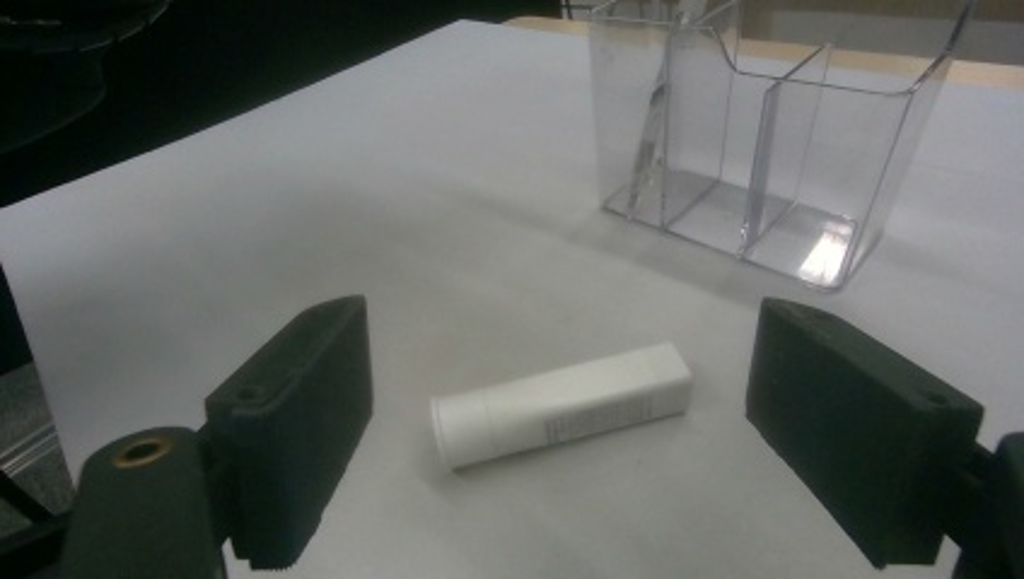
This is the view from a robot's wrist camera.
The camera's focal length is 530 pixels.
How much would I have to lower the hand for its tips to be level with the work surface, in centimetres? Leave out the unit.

8.7

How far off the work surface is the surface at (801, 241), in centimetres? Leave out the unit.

2.2

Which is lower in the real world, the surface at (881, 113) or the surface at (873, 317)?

surface at (873, 317)

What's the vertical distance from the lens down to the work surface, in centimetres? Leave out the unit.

16.7

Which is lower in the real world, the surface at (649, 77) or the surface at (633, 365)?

surface at (633, 365)

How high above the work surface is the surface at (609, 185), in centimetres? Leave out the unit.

1.7

